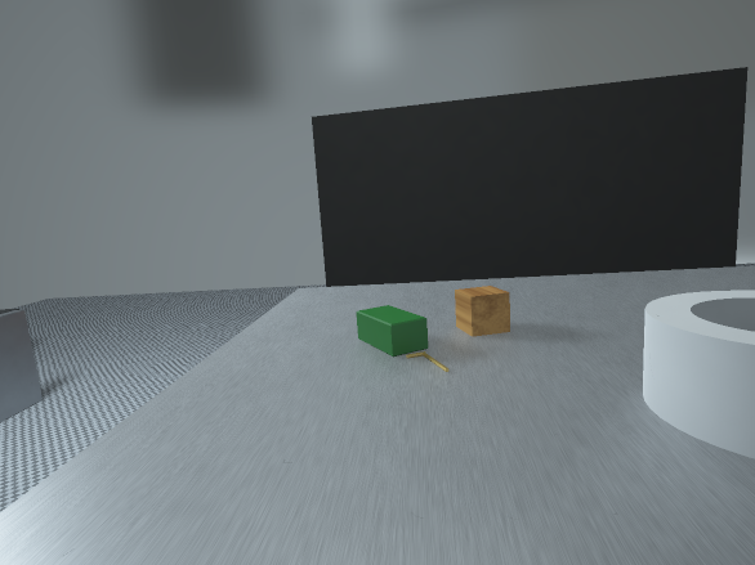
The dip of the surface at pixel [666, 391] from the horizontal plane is 90 degrees.
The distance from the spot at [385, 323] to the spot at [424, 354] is 3.6 centimeters.
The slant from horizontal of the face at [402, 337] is 90 degrees.
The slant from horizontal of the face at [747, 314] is 90 degrees.
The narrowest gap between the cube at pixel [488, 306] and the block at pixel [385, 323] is 4.6 centimeters.
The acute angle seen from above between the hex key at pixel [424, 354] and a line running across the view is 71 degrees.
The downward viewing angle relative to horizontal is 10 degrees.
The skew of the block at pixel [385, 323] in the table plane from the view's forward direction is 28 degrees.
